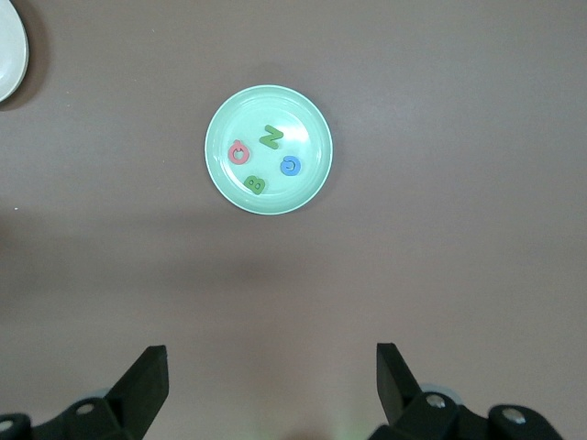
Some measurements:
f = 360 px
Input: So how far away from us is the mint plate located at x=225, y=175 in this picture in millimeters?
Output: 568
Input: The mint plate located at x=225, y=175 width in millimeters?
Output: 200
